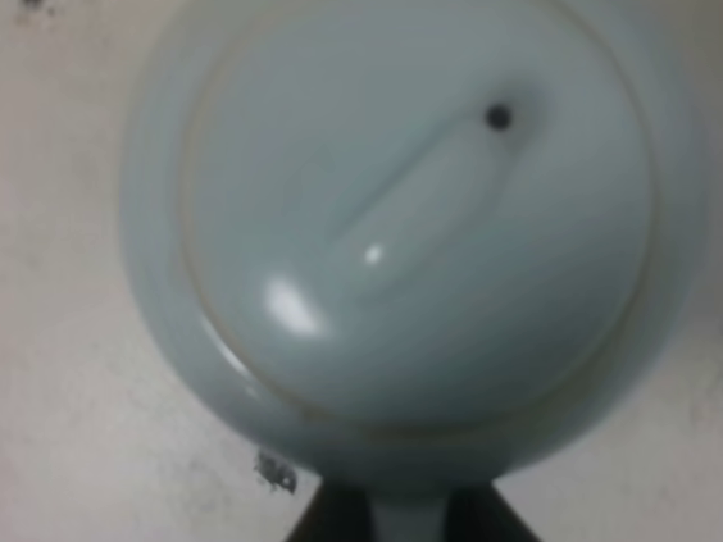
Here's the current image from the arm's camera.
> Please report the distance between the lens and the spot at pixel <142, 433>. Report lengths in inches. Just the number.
7.0
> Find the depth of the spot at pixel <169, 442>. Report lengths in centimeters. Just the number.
17.8
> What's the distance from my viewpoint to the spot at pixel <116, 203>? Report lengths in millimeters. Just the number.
169
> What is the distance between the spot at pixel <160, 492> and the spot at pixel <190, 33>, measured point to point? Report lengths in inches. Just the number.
4.0
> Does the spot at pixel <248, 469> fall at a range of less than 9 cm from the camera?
No.
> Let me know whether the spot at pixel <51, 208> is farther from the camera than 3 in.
Yes.
